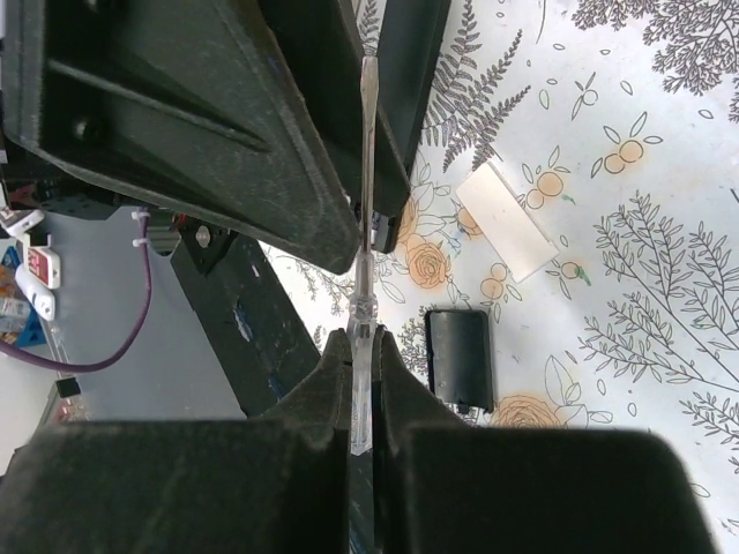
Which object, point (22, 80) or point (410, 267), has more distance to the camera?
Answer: Point (410, 267)
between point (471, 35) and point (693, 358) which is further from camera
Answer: Point (471, 35)
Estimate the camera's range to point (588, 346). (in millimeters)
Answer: 216 mm
